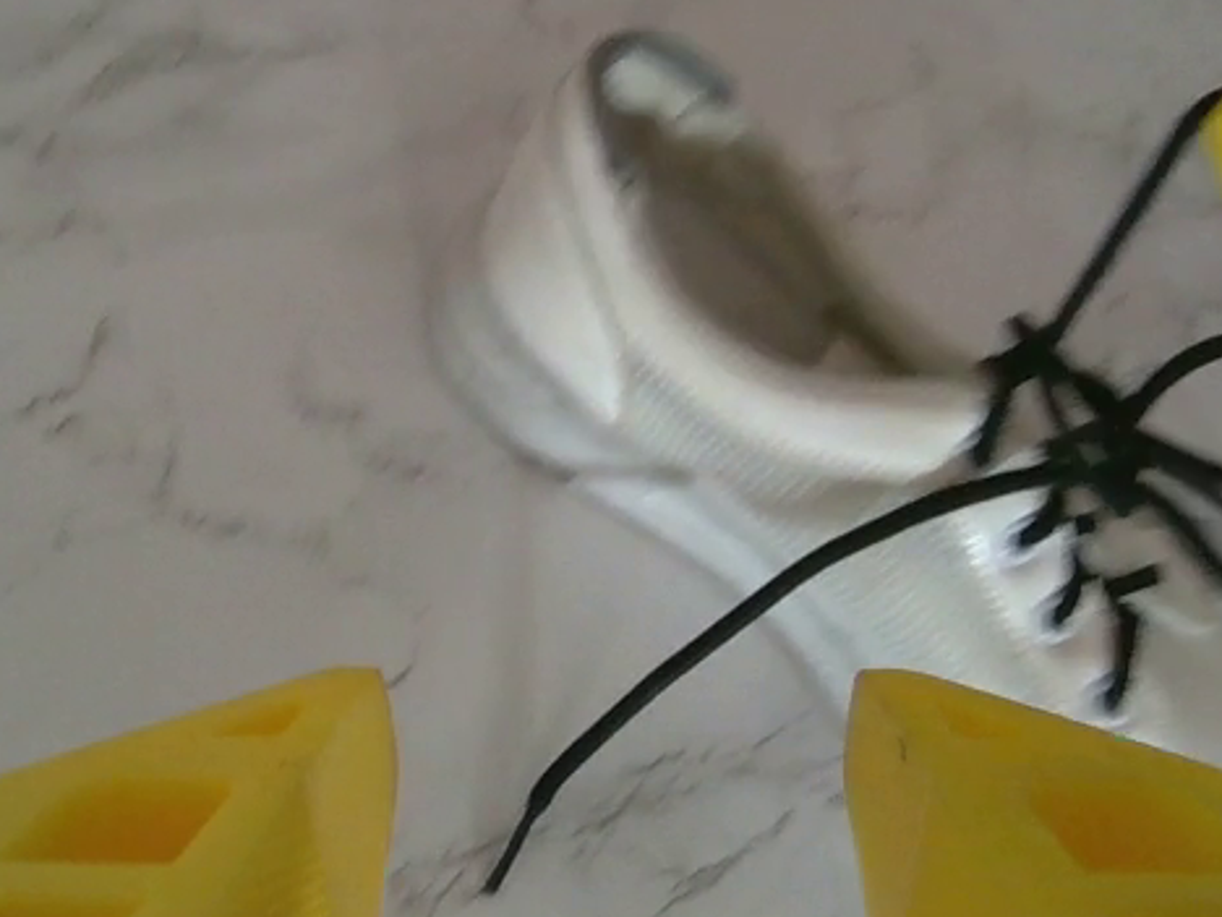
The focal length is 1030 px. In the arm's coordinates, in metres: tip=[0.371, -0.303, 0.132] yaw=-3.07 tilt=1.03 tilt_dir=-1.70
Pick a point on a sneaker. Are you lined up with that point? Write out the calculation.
Sneaker: at (693, 369)
Spot straight below the gripper: (425, 829)
Gap right in the image ≈ 0.034 m
Gap up in the image ≈ 0.076 m
Image right, in the arm's axes = (cos(yaw), sin(yaw)) = (cos(-3.07), sin(-3.07)) = (-0.997, -0.072)
Image up, in the arm's axes = (-sin(yaw), cos(yaw)) = (0.072, -0.997)
Move = gap right · image right + gap up · image up = 0.034 · (-0.997, -0.072) + 0.076 · (0.072, -0.997) = (-0.028, -0.078) m
Target = tip + move = (0.371, -0.303) + (-0.028, -0.078) = (0.343, -0.381) m
Distance to move = √((-0.028)² + (-0.078)²) = 0.083 m
Lined up (within 0.02 m)? 0.083 ≥ 0.02, so no
